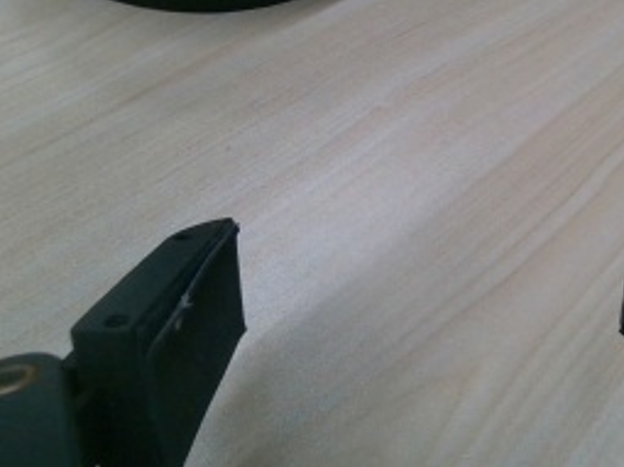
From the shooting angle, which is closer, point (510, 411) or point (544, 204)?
point (510, 411)

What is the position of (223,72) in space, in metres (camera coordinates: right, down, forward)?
(-0.027, -0.050, 0.168)

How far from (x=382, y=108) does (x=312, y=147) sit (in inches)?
1.08

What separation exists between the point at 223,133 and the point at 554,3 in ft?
0.451

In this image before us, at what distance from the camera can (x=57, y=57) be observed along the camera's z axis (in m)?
0.166

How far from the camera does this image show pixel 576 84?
17.6 centimetres

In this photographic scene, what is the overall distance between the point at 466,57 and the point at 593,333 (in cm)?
10.1

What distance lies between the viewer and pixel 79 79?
16.3 cm

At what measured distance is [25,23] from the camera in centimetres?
17.0

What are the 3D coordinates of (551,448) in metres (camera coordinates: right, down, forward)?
(0.059, 0.053, 0.126)

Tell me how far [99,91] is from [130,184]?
0.109 ft

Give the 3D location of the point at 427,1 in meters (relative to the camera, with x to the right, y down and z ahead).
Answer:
(0.042, -0.085, 0.188)

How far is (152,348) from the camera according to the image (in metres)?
0.070

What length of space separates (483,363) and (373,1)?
12.9cm

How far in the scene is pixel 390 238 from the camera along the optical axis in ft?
0.485

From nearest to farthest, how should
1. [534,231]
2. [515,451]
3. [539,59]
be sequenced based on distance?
1. [515,451]
2. [534,231]
3. [539,59]

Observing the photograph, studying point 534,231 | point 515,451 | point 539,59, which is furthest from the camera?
point 539,59

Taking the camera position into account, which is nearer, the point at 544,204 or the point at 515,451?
the point at 515,451

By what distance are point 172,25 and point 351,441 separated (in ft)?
0.445

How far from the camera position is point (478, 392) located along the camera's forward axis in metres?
0.131

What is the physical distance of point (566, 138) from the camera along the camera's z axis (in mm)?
166

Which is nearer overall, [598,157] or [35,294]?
[35,294]

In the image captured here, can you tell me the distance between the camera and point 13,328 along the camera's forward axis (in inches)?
5.27
